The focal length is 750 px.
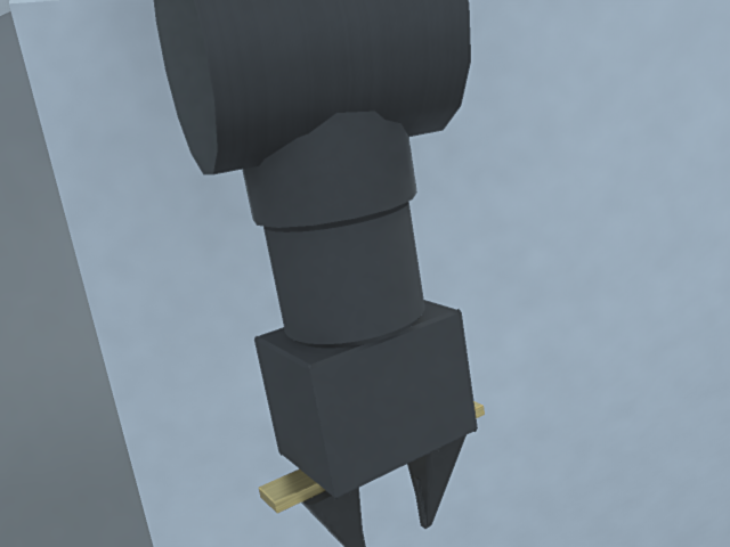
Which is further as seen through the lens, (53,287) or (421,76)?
(53,287)

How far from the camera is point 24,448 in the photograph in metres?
1.811

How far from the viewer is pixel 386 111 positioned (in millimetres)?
294

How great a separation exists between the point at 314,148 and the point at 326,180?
13mm

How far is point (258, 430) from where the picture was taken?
650 mm

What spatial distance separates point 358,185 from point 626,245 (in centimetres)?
43.9

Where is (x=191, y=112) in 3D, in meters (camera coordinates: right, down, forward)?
(-0.070, -0.065, 0.305)

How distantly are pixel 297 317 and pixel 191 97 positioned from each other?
9.8cm

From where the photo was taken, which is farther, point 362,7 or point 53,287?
point 53,287

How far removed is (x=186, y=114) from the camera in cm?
31.6

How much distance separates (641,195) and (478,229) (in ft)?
0.499

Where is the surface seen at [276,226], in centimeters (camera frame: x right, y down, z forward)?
(-3.5, -1.9, 30.4)

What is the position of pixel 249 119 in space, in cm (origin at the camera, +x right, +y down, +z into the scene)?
(-4.1, -5.5, 27.1)

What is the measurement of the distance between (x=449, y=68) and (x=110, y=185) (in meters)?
0.273

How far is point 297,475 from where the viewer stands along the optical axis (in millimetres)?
344

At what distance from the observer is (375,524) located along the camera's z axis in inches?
30.82

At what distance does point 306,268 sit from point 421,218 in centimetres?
27.9

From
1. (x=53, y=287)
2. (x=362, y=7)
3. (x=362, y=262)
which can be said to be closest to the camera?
(x=362, y=7)

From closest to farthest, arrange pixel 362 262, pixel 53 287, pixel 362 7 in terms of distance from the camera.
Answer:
pixel 362 7 → pixel 362 262 → pixel 53 287

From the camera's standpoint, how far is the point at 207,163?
30.0 centimetres

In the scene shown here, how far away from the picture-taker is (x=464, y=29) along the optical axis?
28.8cm

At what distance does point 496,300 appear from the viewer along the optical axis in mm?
651
